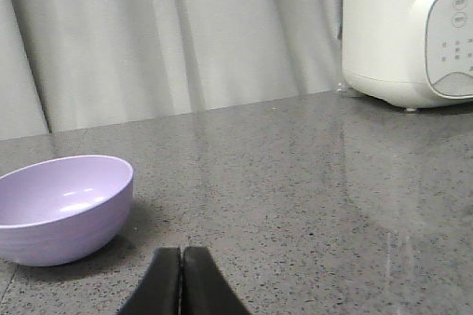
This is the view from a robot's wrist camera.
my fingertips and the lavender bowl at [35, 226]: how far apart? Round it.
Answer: About 0.22m from the lavender bowl at [35, 226].
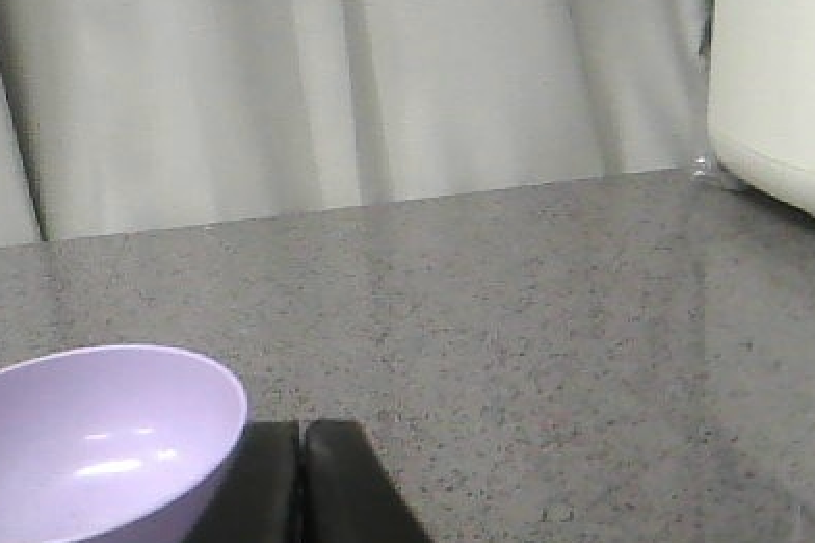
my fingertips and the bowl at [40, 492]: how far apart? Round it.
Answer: About 0.32m from the bowl at [40, 492].
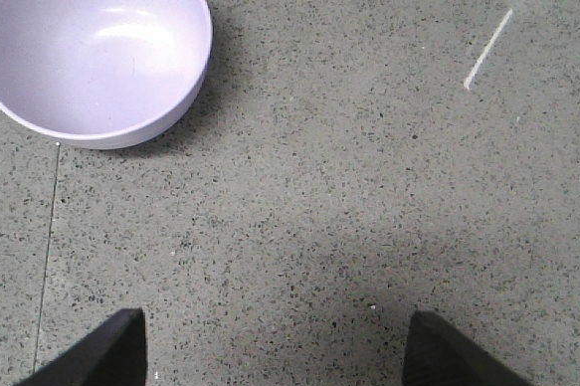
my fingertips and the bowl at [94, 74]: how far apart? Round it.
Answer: About 0.28m from the bowl at [94, 74].
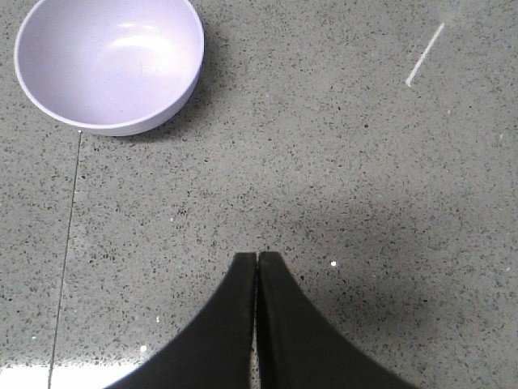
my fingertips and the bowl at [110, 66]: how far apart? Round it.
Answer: About 0.28m from the bowl at [110, 66].
